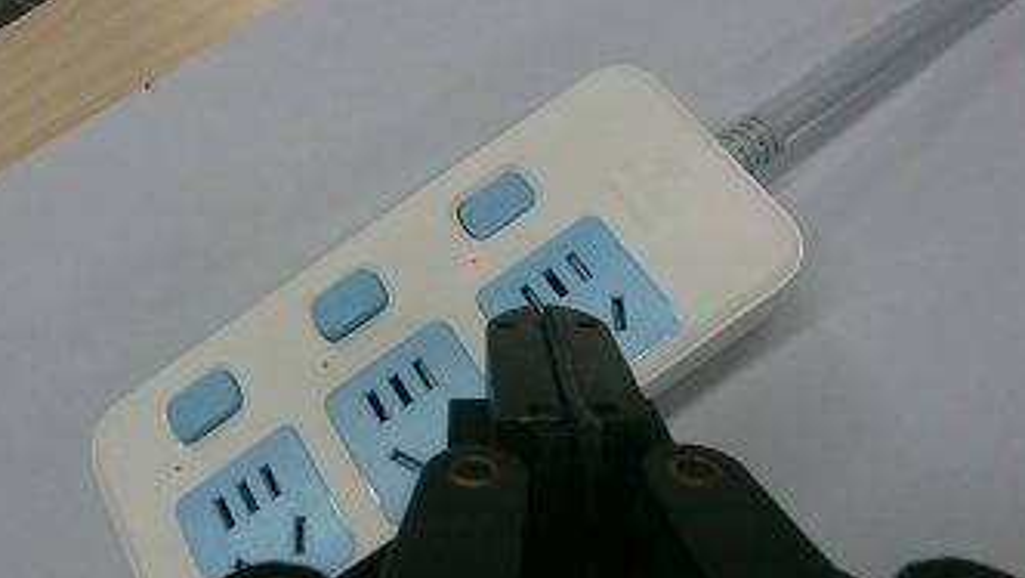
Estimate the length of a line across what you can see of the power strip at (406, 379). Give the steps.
Real size: about 16.6 cm
Endpoints: (133, 562), (734, 161)
Size in pixels = sqrt((734 - 133)^2 + (562 - 161)^2) = 722 px
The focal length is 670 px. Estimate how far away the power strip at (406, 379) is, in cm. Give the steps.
Depth = focal length * real size / size in pixels = 670 * 16.6 / 722 = 15.4 cm
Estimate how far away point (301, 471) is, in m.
0.15
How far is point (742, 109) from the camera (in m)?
0.19
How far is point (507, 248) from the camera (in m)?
0.16
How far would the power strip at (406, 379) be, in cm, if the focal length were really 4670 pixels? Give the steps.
Depth = focal length * real size / size in pixels = 4670 * 16.6 / 722 = 107.4 cm
